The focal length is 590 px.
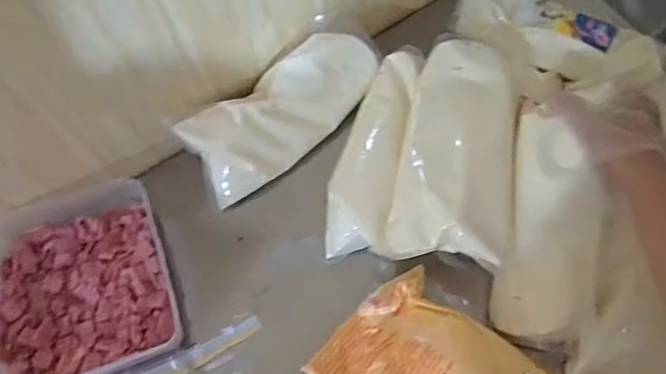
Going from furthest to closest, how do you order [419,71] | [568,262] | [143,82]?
[419,71] > [143,82] > [568,262]

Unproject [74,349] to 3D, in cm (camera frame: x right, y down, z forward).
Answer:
(-26.6, 16.7, 60.2)

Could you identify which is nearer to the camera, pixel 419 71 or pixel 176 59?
pixel 176 59

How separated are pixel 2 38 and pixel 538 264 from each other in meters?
0.509

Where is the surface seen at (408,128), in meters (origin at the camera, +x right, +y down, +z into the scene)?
(0.082, -0.063, 0.641)

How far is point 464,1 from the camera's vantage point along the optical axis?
2.350ft

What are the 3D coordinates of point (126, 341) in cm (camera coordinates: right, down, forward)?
(-21.0, 15.7, 59.6)

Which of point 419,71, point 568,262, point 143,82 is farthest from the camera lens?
point 419,71

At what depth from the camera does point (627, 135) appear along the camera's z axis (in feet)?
1.620

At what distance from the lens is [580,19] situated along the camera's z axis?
695 millimetres

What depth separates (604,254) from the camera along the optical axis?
53.0 centimetres

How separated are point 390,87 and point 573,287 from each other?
297mm

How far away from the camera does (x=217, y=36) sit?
611mm

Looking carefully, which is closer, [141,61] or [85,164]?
[141,61]

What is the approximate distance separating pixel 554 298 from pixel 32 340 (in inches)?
20.72

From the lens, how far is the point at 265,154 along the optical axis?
0.674 m

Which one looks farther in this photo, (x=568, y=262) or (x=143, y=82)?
(x=143, y=82)

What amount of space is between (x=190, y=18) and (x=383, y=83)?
0.764 feet

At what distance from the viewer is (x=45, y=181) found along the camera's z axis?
635 mm

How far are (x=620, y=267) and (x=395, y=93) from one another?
0.299 metres

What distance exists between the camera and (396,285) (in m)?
0.592

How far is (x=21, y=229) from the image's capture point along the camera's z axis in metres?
0.667

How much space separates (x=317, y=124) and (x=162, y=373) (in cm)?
32.3
